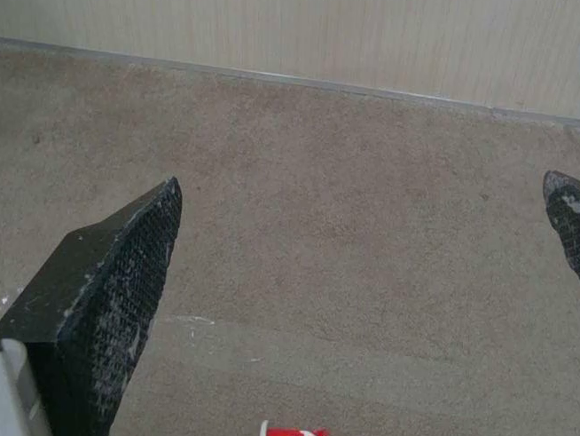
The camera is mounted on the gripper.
Q: Of the two, the surface at column 199, row 13 and the floor near column 358, row 214, which is closest to the camera?
A: the floor near column 358, row 214
Q: Depth estimate for the surface at column 322, row 351, please.
A: 45.1cm
Q: What's the z-distance of the surface at column 307, row 283 from the camera?
A: 50.3cm
Q: How far away from the viewer does the surface at column 31, row 27 sit?
A: 80.0cm
Q: Is the surface at column 437, row 134 in excess of 90cm from the lens?
A: nope
Q: Judging from the image, how far is the floor near column 358, row 214 from the surface at column 199, row 13?
A: 38.5cm
Q: Tell me the distance from the viewpoint to the surface at column 423, row 345.
A: 45.9cm
